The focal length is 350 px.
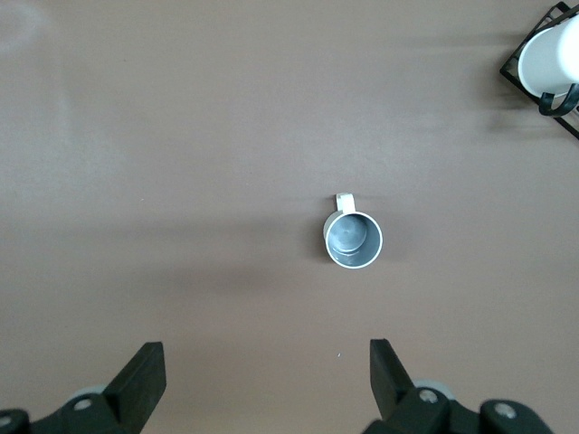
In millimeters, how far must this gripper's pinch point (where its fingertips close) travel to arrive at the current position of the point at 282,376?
519

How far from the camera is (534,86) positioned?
0.490 meters

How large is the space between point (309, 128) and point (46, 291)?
0.550 meters

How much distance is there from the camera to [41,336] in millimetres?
634

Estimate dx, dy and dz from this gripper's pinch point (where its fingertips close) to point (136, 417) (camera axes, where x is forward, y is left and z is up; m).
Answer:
(-0.042, 0.044, -0.010)

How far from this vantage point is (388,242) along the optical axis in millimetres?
599

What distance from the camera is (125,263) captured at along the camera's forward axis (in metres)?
0.616

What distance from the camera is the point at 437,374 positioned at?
24.50 inches

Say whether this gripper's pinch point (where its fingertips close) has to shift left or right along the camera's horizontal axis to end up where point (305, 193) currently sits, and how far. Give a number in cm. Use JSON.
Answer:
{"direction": "right", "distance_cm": 3.4}

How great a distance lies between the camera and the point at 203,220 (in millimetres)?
603

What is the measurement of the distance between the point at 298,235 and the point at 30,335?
1.720ft

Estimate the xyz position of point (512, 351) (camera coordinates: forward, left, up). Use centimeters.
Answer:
(61.3, -39.0, -23.5)

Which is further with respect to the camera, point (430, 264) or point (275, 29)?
point (430, 264)

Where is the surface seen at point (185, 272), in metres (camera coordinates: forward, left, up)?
(0.614, 0.188, -0.095)

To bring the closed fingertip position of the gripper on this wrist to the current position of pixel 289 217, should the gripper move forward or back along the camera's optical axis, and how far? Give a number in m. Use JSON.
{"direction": "forward", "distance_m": 0.435}

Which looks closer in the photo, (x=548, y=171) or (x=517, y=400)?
(x=548, y=171)

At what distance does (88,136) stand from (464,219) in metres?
0.655

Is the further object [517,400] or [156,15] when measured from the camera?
[517,400]

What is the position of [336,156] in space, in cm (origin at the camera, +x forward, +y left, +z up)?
(58.5, -7.4, 10.3)

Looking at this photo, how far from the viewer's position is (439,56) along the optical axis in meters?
0.561

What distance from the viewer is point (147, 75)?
57.8 cm

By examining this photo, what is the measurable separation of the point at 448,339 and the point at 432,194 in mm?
258

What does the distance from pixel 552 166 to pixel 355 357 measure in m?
0.464

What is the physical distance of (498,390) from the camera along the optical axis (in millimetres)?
622

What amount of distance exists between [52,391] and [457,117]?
2.862 feet
